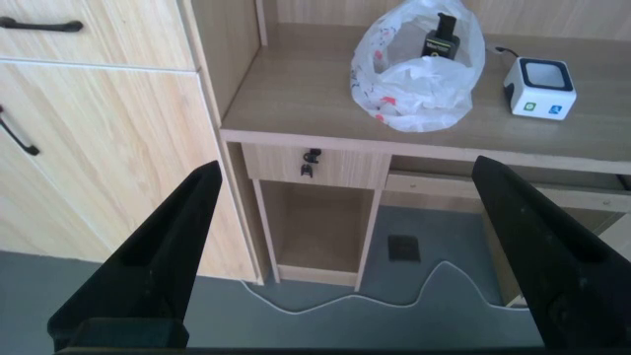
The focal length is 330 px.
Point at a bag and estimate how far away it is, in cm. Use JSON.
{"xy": [410, 88], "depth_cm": 48.7}
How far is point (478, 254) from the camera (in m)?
1.08
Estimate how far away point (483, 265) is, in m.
1.06
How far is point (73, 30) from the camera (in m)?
0.43
